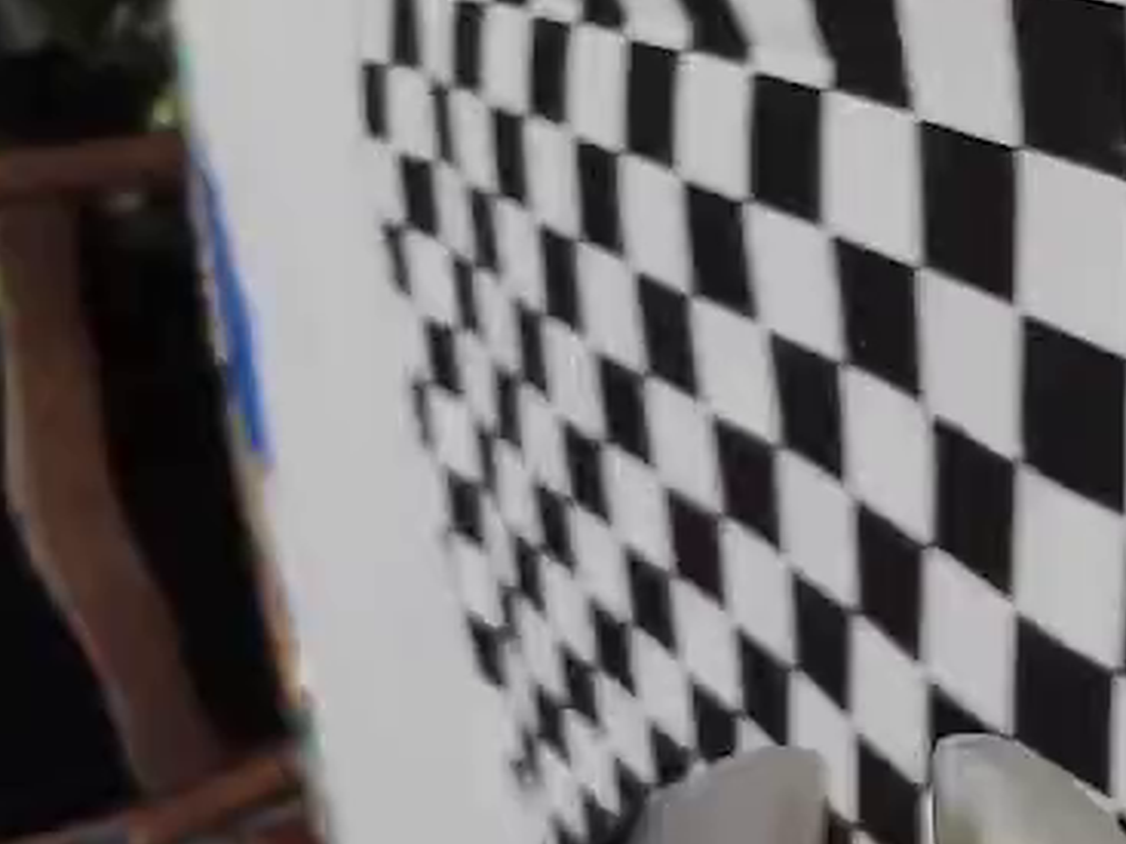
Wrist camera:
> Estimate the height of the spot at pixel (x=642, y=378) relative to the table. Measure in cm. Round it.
0
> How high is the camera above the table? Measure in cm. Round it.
13
